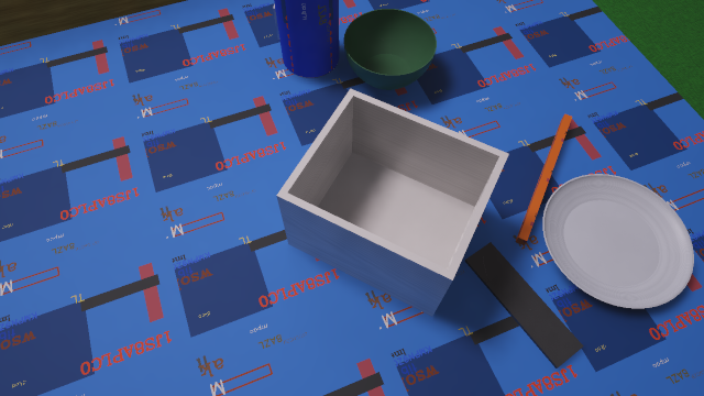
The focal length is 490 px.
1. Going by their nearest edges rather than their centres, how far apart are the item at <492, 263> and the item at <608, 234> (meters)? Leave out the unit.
0.03
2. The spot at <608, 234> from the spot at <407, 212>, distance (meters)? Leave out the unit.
0.19
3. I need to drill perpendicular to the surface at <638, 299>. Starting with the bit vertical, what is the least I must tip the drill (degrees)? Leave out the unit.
28
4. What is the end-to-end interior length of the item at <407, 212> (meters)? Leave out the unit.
0.14
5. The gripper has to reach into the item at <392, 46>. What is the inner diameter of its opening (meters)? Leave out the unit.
0.10
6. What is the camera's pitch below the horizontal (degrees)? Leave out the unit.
61
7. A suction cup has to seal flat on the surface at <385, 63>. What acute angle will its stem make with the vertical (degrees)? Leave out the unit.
0
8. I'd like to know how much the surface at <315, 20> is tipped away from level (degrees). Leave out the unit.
90
